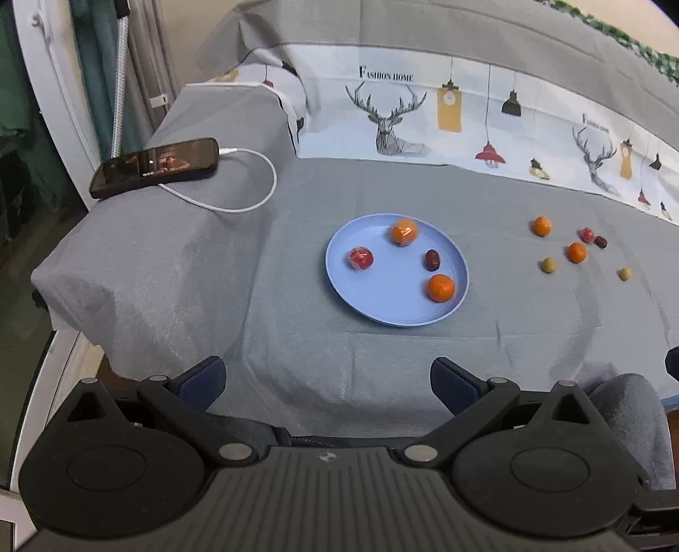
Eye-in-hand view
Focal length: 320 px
- How far into the scene is the surface at <77, 193>, counting from the camera?
- 80.3cm
- Estimate the camera's range to the surface at <260, 272>.
- 42.2cm
- closer one? the surface at <109, 319> / the surface at <506, 74>
- the surface at <109, 319>
- The surface at <119, 142> is how far from the camera?
- 56.0cm
- Give the depth of the surface at <478, 39> relative to the camera.
- 50.3cm
- Tell me the distance between the camera and the surface at <137, 57>.
- 54.9cm
